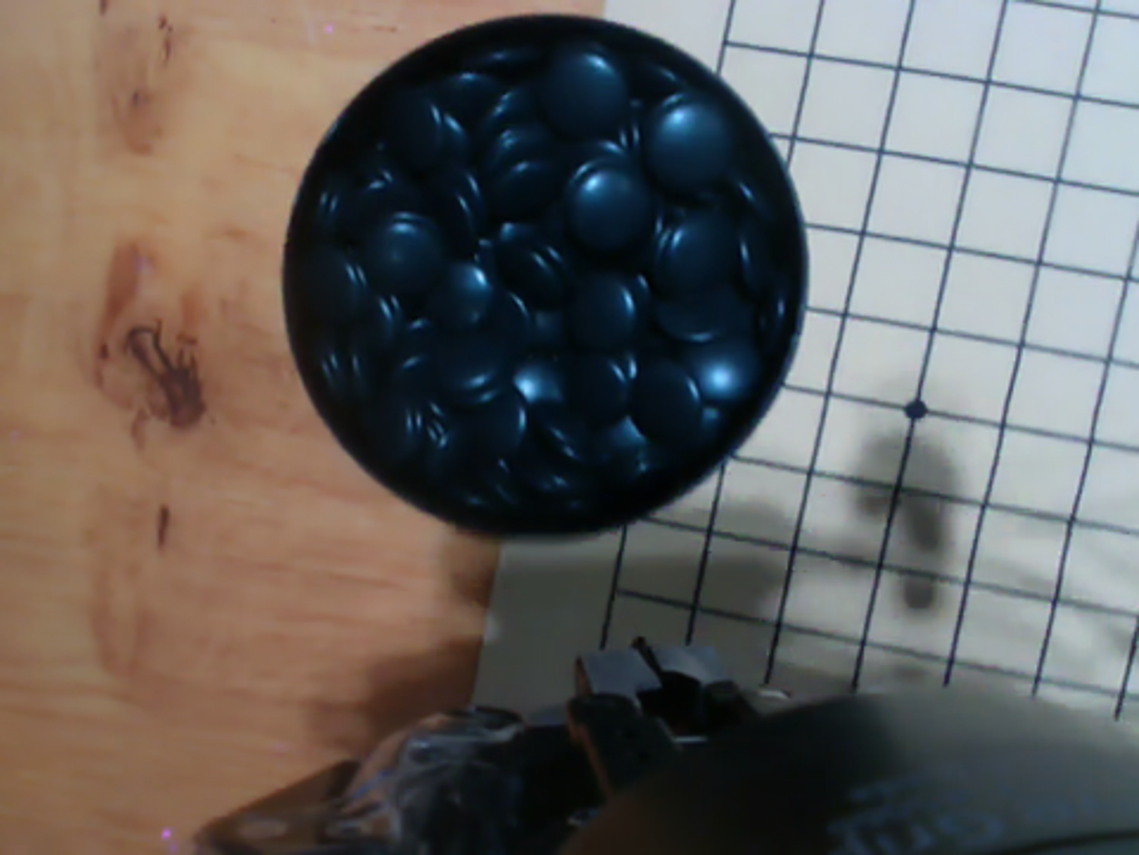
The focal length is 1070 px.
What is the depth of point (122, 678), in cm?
33.6
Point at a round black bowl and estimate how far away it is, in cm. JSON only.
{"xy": [544, 257], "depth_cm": 27.1}
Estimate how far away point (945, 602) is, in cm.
30.2
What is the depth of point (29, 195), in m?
0.328
